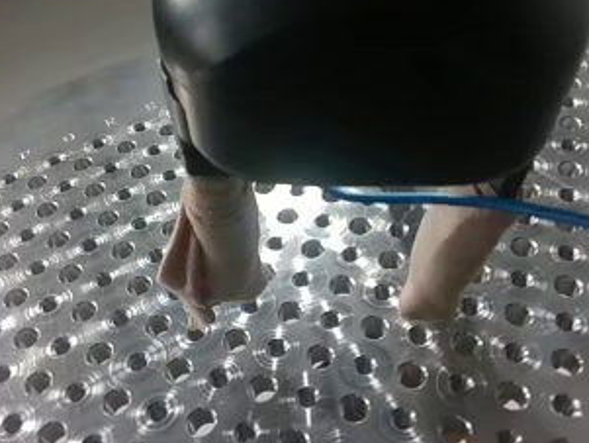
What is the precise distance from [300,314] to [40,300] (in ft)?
0.311

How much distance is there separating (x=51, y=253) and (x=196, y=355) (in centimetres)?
8.0

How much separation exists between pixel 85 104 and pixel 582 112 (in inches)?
9.00

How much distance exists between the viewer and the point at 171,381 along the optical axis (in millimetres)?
184

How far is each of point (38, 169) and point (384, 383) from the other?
0.597 feet

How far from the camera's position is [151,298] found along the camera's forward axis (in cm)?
20.8

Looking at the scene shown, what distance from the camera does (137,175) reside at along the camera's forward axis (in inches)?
10.25

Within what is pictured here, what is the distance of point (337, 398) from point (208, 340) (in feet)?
0.155

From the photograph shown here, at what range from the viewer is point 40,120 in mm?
293

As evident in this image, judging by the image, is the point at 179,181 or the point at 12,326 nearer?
the point at 12,326

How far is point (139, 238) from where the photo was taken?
0.229 meters

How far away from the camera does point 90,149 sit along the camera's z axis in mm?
272

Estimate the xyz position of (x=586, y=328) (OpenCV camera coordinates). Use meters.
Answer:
(0.088, 0.032, 0.178)

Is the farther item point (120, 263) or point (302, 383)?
point (120, 263)

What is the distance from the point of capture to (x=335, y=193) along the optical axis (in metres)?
0.220

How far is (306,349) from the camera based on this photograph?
185 mm

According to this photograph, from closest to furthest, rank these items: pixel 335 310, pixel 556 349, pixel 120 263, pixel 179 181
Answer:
1. pixel 556 349
2. pixel 335 310
3. pixel 120 263
4. pixel 179 181

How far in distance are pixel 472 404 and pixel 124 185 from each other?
0.538 ft

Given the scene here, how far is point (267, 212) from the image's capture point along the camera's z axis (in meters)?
0.230

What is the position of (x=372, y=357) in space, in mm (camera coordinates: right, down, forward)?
(24, 42, 180)

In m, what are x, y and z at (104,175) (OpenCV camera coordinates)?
(-0.081, -0.020, 0.258)

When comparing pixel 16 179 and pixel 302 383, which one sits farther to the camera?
pixel 16 179

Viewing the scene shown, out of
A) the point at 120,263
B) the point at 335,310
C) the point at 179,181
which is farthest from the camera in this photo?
the point at 179,181
